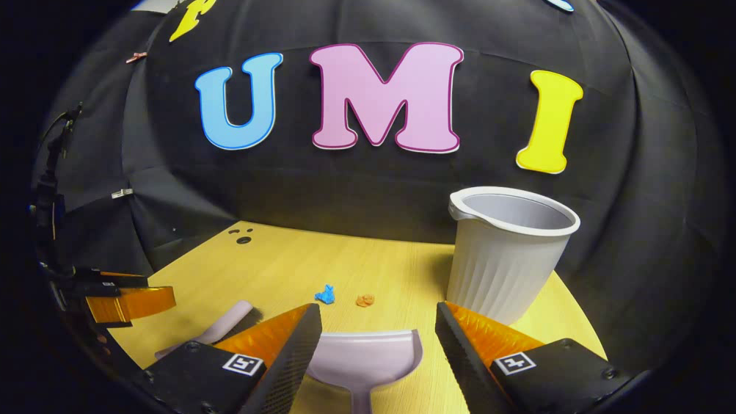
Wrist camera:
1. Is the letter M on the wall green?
No, it's pink.
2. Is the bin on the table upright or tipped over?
Upright.
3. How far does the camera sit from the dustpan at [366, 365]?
30.7 cm
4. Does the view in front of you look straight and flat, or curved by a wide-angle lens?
Curved by a wide-angle lens.
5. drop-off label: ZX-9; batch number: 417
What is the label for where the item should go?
The drop-off label is ZX-9.
